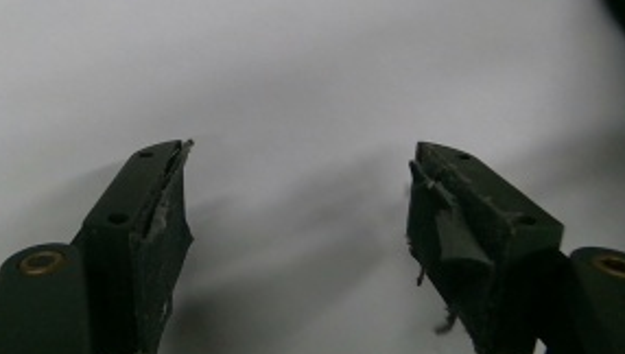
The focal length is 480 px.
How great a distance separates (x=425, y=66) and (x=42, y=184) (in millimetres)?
109

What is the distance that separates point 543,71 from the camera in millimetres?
151

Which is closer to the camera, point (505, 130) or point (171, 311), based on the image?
point (171, 311)

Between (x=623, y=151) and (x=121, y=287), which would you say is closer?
(x=121, y=287)

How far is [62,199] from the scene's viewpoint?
10.9 centimetres

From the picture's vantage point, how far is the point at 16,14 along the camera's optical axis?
4.77 inches

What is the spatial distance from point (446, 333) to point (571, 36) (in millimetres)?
107

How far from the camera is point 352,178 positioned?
127mm

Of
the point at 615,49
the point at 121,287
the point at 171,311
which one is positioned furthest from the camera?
the point at 615,49

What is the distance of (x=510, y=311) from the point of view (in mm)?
78

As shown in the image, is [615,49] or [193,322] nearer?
[193,322]

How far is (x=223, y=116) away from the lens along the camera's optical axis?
0.409ft

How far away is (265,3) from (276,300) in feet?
0.279

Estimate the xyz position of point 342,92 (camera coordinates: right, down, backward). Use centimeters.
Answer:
(0.8, -2.4, -13.4)

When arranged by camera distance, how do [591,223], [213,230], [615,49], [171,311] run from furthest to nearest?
[615,49] > [591,223] > [213,230] > [171,311]

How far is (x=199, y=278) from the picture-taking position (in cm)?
10.9

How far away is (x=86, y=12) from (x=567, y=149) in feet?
0.466

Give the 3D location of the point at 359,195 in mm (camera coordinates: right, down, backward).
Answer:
(12, 5, -125)

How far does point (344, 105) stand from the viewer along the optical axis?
13.3 centimetres

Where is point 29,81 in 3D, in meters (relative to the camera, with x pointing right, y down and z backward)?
(-0.074, -0.025, -0.116)

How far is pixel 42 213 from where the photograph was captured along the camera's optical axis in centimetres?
10.7

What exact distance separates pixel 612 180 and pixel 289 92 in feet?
0.309

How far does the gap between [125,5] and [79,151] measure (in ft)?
0.151
